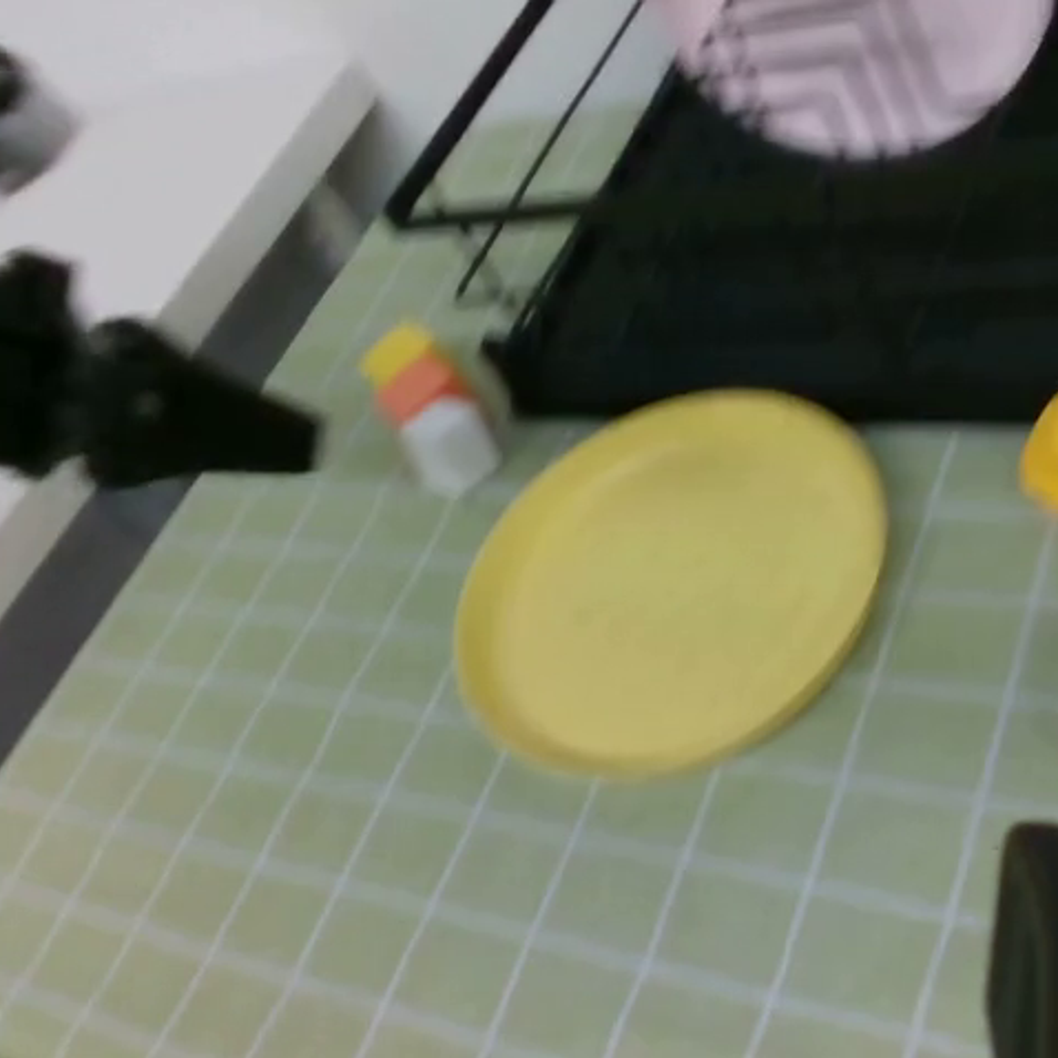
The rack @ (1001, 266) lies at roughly 52 centimetres from the camera.
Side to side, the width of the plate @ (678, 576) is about 18 centimetres.
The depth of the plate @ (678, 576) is 53 centimetres.
